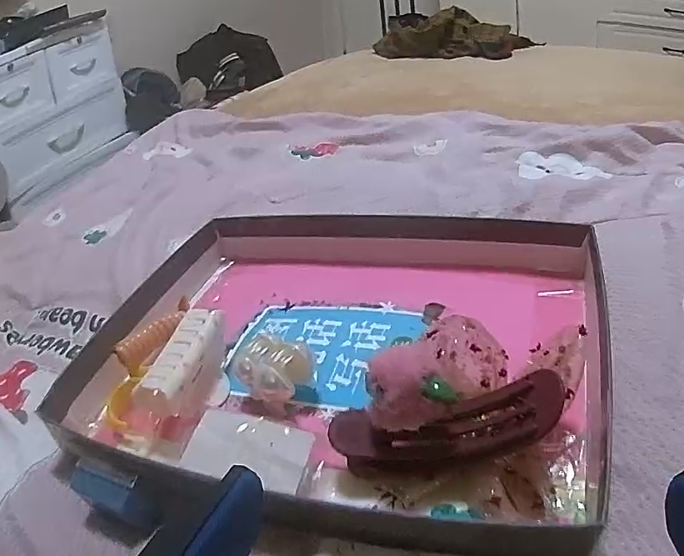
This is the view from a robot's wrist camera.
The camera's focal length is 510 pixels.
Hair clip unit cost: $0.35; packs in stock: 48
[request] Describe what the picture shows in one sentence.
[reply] A shallow box with a pink base holds hair clips and other small items on a pink patterned blanket, with white drawers in the background.
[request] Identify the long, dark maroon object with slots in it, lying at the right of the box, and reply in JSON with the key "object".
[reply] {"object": "hair clip"}
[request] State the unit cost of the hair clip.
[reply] $0.35 per clip
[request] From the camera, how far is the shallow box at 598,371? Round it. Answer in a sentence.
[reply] The depth is 22 cm.
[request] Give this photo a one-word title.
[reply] Accessories
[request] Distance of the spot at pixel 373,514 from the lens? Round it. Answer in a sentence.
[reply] It's about 17 cm away.
